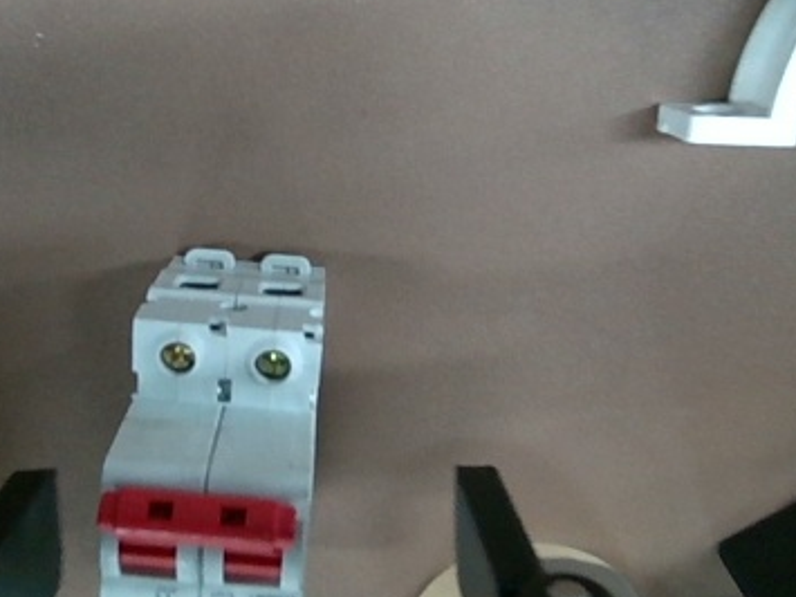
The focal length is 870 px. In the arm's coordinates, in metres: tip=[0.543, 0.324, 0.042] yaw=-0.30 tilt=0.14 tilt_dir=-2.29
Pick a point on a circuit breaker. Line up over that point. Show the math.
Circuit breaker: at (211, 485)
Going straight down, the gripper lands at: (255, 499)
Offset right in the picture: about -0.004 m
Offset up in the picture: about 0.014 m
Picture right, in the arm's axes = (cos(yaw), sin(yaw)) = (cos(-0.30), sin(-0.30)) = (0.955, -0.296)
Picture up, in the arm's axes = (-sin(yaw), cos(yaw)) = (0.296, 0.955)
Move = offset right * picture right + offset up * picture up = -0.004 * (0.955, -0.296) + 0.014 * (0.296, 0.955) = (0.000, 0.015) m
Goal = tip + move = (0.543, 0.324) + (0.000, 0.015) = (0.543, 0.339) m
Length of the move = sqrt(0.000^2 + 0.015^2) = 0.015 m
Lined up before moving (within 0.02 m)? 0.015 < 0.02, so yes
